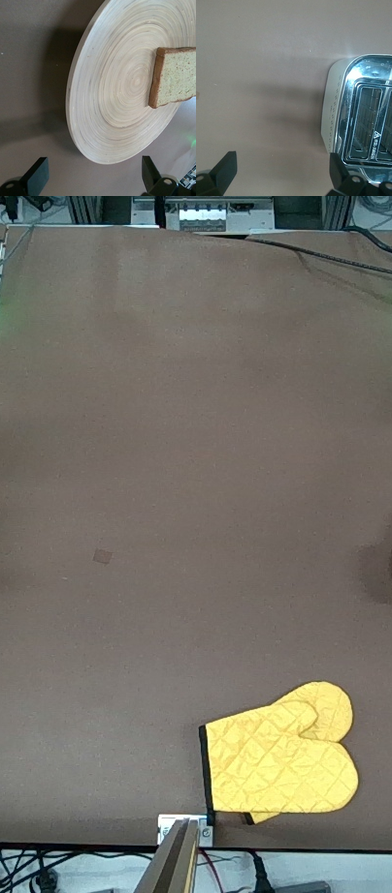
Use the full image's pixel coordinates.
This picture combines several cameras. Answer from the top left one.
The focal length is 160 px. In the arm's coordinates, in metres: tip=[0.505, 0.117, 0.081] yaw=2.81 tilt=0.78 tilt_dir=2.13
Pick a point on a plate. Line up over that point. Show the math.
Plate: pixel (108, 122)
Spot straight below the gripper: (75, 136)
Gap right in the picture ≈ 0.071 m
Gap up in the picture ≈ -0.029 m, after correcting for the viewing angle (in raw pixels, the point is above the landing spot)
Picture right, in the arm's axes = (cos(yaw), sin(yaw)) = (cos(2.81), sin(2.81)) = (-0.946, 0.326)
Picture up, in the arm's axes = (-sin(yaw), cos(yaw)) = (-0.326, -0.946)
Move = gap right × picture right + gap up × picture up = 0.071 × (-0.946, 0.326) + (-0.029) × (-0.326, -0.946) = (-0.058, 0.051) m
Goal = tip + move = (0.505, 0.117) + (-0.058, 0.051) = (0.447, 0.168) m
Distance to move = √((-0.058)² + 0.051²) = 0.077 m
Lined up before moving (within 0.02 m)? 0.077 ≥ 0.02, so no
